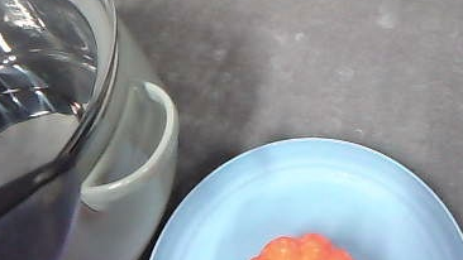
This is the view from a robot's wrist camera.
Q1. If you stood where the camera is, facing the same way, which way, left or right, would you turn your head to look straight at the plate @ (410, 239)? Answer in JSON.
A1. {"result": "right"}

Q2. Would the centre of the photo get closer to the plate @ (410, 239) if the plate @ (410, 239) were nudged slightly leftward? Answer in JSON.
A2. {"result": "yes"}

